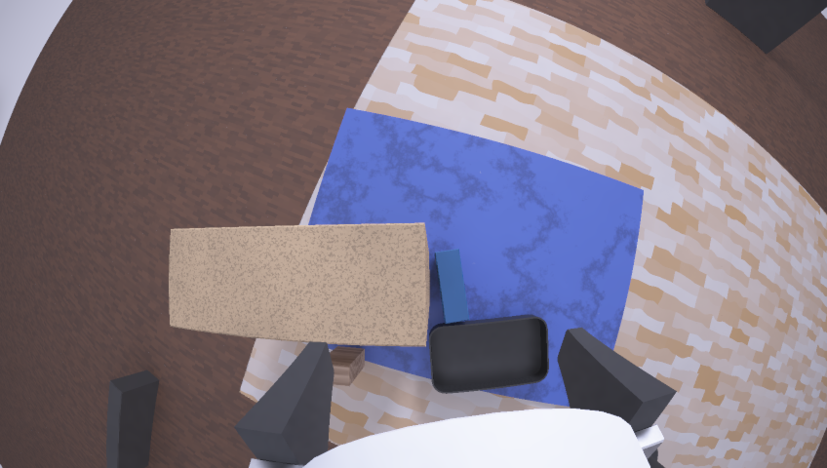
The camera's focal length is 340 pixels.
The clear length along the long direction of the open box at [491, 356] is 12 cm.
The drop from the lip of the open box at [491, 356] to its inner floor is 2 cm.
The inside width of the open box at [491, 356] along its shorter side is 7 cm.
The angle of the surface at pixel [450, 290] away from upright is 90°.
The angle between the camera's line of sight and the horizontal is 83°.
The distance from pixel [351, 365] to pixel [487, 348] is 14 cm.
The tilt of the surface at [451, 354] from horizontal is 0°.
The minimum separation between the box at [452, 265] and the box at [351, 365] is 9 cm.
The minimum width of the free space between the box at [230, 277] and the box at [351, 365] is 5 cm.
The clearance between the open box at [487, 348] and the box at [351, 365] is 7 cm.
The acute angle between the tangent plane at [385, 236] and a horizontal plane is 0°.
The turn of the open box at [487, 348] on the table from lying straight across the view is 4°.
